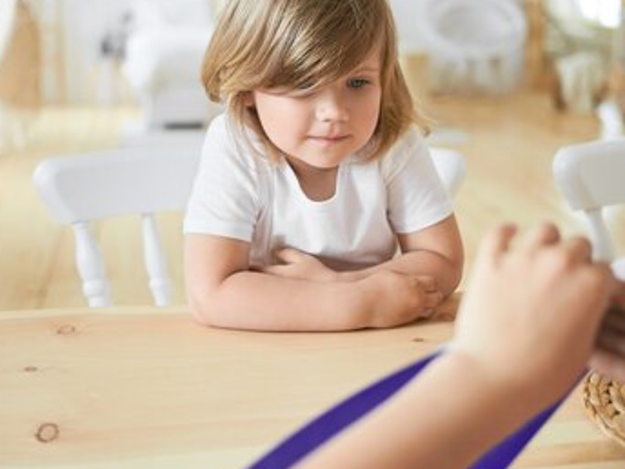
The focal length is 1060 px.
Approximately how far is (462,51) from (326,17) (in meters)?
6.44

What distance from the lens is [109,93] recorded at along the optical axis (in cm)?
733

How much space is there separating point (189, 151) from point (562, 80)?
581 cm

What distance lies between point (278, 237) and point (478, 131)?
5.06 metres

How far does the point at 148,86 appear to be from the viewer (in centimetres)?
573

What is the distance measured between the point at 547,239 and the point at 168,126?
222 inches

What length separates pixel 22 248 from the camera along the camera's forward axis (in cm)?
365

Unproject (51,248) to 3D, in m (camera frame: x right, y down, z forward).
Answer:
(-0.90, 0.05, 3.64)

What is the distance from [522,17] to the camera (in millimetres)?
7561

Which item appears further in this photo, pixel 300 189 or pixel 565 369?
pixel 300 189

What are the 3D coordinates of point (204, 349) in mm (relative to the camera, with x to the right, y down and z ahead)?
(-88, 94, 862)

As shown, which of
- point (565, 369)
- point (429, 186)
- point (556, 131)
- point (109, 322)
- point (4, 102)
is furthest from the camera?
point (556, 131)

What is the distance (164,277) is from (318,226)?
0.27 metres

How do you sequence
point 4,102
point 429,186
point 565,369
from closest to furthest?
point 565,369 → point 429,186 → point 4,102

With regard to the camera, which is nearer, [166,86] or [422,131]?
[422,131]

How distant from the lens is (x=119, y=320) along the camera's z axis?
36.6 inches

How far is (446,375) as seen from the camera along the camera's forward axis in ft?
1.43

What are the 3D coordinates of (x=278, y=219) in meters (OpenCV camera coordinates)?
(-0.03, -0.02, 1.08)

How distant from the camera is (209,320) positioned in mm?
922

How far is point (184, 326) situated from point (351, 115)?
9.7 inches

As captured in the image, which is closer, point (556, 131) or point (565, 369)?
point (565, 369)

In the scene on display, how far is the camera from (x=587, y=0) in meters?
7.66

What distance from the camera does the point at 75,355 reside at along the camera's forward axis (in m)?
0.85
